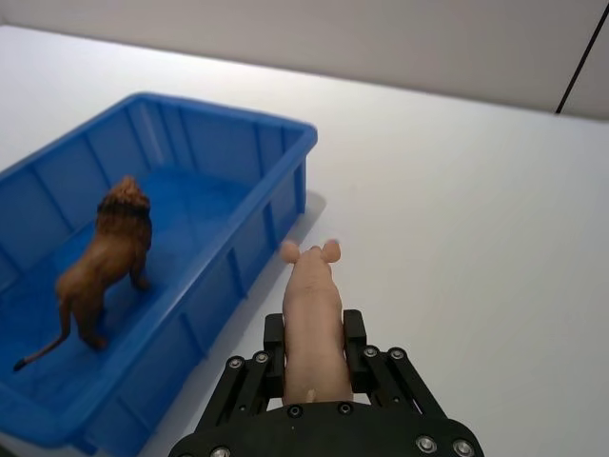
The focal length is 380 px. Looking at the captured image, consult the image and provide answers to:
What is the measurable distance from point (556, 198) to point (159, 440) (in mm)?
349

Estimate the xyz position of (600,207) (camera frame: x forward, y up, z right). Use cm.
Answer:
(31.2, 1.8, 25.1)

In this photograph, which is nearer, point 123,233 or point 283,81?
point 123,233

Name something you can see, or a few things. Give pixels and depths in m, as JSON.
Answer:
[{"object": "pig", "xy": [311, 315], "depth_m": 0.160}]

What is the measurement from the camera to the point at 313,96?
1.570 feet

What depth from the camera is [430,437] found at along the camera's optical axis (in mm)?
99

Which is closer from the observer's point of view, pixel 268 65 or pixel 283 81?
pixel 283 81

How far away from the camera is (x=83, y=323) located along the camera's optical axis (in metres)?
0.221

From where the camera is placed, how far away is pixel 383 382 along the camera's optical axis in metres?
0.131

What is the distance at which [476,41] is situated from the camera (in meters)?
0.421

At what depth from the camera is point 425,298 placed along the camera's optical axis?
255 mm

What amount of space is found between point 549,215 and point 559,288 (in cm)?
7.8

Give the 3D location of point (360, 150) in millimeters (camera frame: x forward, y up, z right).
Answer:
(386, 80, 59)

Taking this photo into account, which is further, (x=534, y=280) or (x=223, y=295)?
(x=534, y=280)

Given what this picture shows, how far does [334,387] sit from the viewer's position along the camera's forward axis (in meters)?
0.140

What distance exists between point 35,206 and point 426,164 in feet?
1.090

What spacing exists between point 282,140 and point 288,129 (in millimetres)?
12

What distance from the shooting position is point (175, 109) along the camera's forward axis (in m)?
0.321
